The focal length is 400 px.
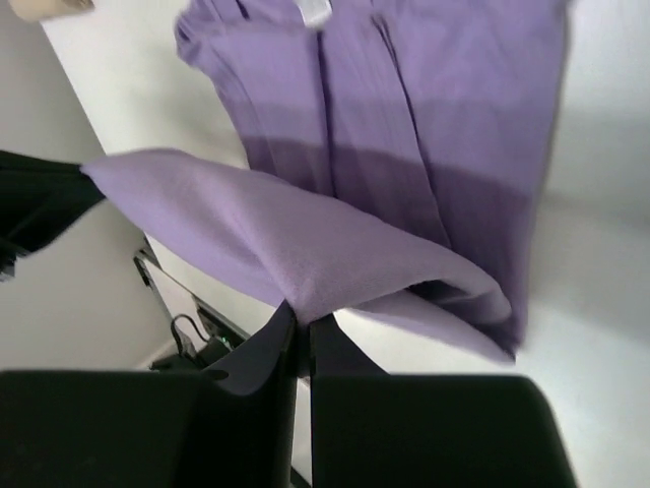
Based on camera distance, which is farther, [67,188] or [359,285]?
[67,188]

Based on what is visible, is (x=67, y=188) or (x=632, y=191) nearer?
(x=632, y=191)

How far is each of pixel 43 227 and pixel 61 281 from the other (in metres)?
0.60

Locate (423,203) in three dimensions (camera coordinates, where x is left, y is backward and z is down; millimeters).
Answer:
(-60, -245, -29)

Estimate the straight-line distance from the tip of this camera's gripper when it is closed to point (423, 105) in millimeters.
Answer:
124

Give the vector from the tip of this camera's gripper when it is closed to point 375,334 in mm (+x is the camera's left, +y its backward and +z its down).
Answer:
(-54, -230, 64)

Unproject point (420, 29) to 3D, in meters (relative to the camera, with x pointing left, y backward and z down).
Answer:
(-0.045, -0.186, -0.104)

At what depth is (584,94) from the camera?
16.1cm

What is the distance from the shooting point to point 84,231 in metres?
0.79

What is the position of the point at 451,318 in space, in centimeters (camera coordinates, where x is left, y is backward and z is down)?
(-7.3, -22.9, 3.9)

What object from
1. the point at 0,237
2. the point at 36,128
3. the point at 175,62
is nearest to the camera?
the point at 0,237

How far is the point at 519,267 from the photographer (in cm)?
22.5

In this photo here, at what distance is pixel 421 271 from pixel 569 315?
4.50 inches

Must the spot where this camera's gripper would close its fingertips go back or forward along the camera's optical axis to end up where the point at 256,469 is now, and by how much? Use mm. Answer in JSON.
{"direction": "back", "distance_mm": 89}

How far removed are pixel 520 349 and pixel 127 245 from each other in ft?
2.75

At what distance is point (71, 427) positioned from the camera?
3.0 centimetres

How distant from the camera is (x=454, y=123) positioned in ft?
0.67

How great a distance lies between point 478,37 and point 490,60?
0.037 feet

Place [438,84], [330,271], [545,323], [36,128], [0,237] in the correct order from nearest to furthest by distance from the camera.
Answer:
1. [330,271]
2. [438,84]
3. [545,323]
4. [0,237]
5. [36,128]

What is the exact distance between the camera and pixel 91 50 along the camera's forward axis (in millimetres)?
476

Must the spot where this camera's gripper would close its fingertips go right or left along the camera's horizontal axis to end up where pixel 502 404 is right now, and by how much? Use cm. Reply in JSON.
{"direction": "right", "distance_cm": 2.0}

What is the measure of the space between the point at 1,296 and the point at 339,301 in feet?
2.75

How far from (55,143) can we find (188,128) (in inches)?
17.03

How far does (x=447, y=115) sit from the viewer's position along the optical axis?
0.20 meters

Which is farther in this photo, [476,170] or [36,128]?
[36,128]

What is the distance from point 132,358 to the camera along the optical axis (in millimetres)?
987

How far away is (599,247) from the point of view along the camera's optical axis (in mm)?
190
